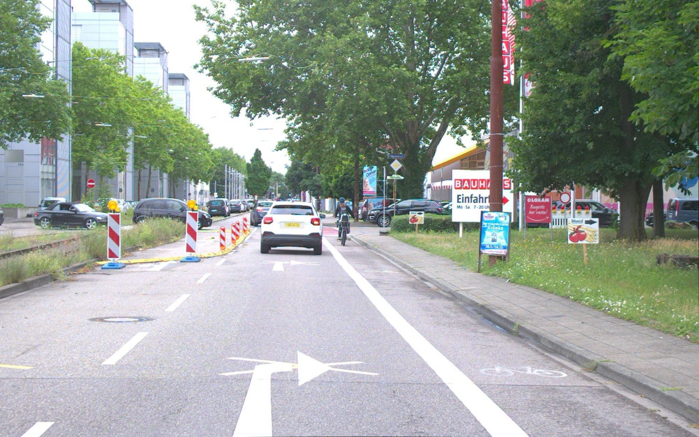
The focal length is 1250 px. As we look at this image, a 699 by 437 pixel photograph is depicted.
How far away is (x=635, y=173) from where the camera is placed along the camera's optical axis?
40767 mm

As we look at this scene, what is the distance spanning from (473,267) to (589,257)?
123 inches

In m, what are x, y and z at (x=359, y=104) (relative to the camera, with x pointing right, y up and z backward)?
(0.72, 6.11, -70.15)

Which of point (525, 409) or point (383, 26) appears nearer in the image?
point (525, 409)

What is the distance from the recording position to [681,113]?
21653mm

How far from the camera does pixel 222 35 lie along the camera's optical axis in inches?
2991

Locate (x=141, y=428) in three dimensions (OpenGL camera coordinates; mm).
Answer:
(-1429, -1474, -8657)

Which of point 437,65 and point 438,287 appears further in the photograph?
point 437,65

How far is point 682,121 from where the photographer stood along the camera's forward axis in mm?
20831

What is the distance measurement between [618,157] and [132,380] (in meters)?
32.4

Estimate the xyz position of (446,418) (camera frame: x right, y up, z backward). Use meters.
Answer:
(0.74, -1.51, -9.28)

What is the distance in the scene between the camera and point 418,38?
69.8 m

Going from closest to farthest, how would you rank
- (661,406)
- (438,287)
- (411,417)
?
1. (411,417)
2. (661,406)
3. (438,287)

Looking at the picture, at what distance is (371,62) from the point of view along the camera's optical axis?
66.5 m

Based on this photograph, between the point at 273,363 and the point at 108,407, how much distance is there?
2.79m

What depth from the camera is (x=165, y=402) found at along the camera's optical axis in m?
9.84

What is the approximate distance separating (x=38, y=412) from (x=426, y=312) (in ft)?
32.9

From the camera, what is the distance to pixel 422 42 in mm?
69539

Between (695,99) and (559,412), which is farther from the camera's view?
(695,99)

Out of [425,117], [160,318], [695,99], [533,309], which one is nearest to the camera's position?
[160,318]

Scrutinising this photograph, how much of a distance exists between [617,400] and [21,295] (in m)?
12.9

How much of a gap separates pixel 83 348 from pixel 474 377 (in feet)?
14.3

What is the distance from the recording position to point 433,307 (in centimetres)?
1973
